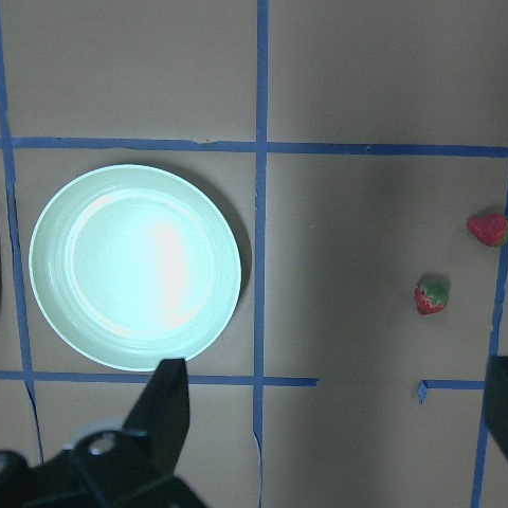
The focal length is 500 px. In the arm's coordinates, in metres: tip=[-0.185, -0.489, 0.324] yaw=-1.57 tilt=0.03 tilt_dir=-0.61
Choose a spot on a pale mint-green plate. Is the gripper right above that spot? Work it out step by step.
Pale mint-green plate: pixel (134, 261)
Spot straight below the gripper: (313, 231)
Gap right in the image: about -0.174 m
Gap up in the image: about -0.027 m
Image right, in the arm's axes = (cos(yaw), sin(yaw)) = (cos(-1.57), sin(-1.57)) = (0.001, -1.000)
Image up, in the arm's axes = (-sin(yaw), cos(yaw)) = (1.000, 0.001)
Move = gap right * image right + gap up * image up = -0.174 * (0.001, -1.000) + (-0.027) * (1.000, 0.001) = (-0.027, 0.174) m
Target = tip + move = (-0.185, -0.489) + (-0.027, 0.174) = (-0.212, -0.315) m
Length of the move = sqrt((-0.027)^2 + 0.174^2) = 0.176 m
Lined up (within 0.02 m)? 0.176 >= 0.02, so no
